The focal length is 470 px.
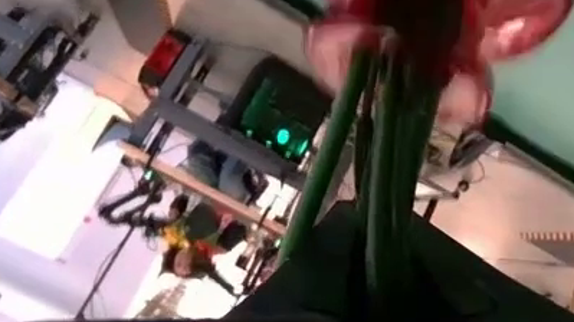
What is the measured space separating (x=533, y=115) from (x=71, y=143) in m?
4.177

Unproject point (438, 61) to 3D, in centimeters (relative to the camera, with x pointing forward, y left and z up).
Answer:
(7.7, -2.6, 1.7)

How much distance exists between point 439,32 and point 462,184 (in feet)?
1.127

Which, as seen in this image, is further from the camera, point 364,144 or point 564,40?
point 564,40

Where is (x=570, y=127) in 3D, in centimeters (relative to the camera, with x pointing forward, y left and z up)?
(27.1, -17.5, 2.1)

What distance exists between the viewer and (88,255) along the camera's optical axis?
4.058 m

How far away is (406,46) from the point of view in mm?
77

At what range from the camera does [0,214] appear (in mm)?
3979

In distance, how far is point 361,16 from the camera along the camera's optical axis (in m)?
0.081

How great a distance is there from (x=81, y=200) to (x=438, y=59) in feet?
14.193

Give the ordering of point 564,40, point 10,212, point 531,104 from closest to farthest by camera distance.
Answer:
1. point 564,40
2. point 531,104
3. point 10,212

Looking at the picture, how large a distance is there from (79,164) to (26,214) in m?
0.583

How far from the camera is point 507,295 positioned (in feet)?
0.201

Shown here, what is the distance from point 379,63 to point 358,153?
1.6 centimetres

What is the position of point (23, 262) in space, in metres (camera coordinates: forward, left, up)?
(4.033, 2.147, -0.828)

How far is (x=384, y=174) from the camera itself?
77mm

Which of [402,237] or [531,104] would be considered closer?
[402,237]

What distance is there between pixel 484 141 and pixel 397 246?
0.291 metres

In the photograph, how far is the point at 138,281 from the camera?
4.124 m

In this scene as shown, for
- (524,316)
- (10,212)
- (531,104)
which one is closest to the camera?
(524,316)

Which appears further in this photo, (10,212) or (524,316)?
(10,212)

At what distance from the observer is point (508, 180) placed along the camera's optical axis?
359 millimetres

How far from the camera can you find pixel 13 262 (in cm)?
402.5
